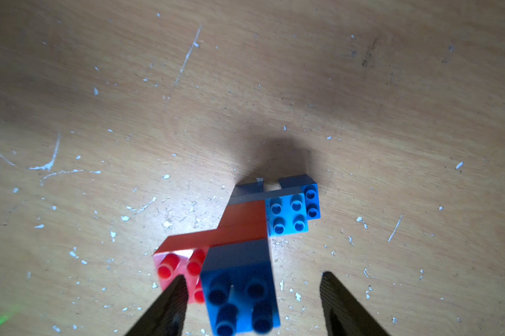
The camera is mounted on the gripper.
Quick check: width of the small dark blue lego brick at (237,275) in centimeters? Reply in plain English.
The small dark blue lego brick at (237,275) is roughly 2.8 cm across.
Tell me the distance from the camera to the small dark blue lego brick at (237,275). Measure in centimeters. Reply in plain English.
The distance from the camera to the small dark blue lego brick at (237,275) is 7.9 cm.
